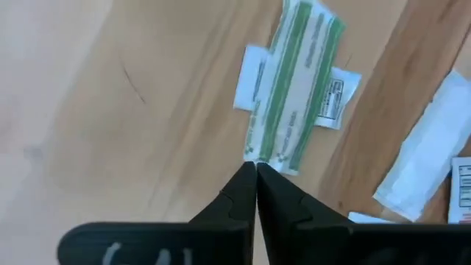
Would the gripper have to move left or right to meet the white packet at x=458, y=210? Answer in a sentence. For the white packet at x=458, y=210, it's right.
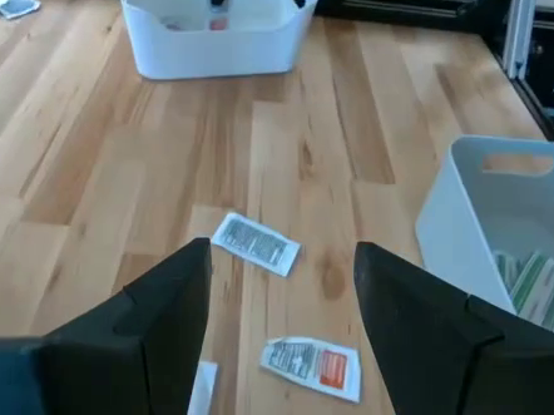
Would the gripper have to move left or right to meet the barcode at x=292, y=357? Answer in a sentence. For the barcode at x=292, y=357, it's right.
